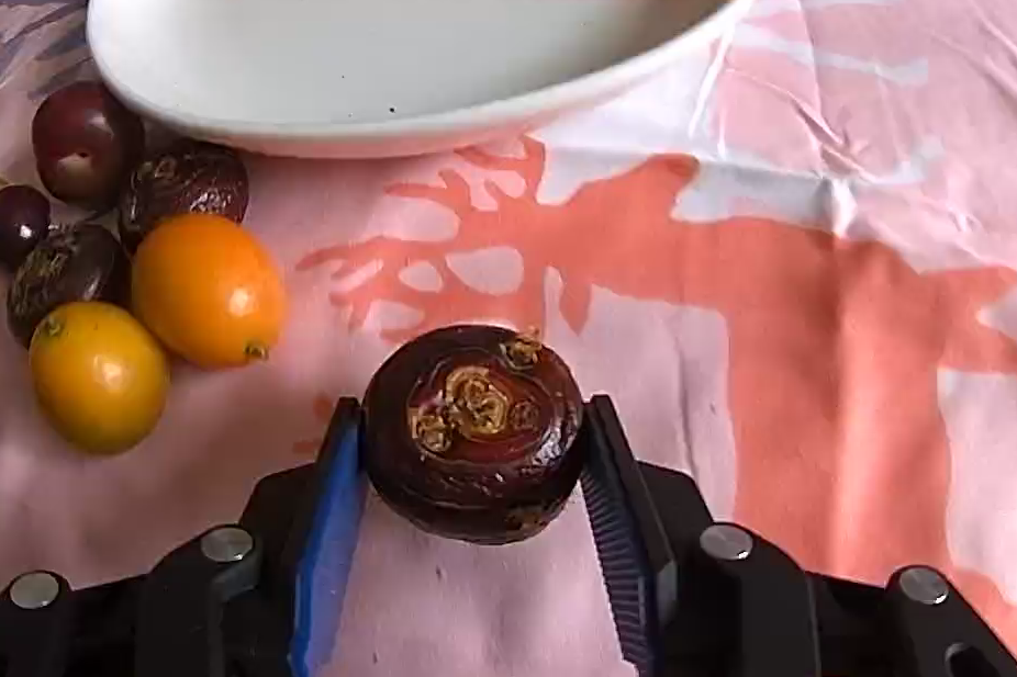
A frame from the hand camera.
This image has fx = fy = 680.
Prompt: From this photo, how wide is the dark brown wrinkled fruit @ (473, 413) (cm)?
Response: Maybe 3.6 centimetres.

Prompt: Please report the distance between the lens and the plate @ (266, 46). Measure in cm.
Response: 22.3 centimetres or so.

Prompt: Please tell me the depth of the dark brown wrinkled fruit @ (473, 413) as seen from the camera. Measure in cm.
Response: It's about 10.9 centimetres away.

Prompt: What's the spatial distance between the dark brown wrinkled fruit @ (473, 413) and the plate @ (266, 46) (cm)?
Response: Straight line: 16.7 centimetres.

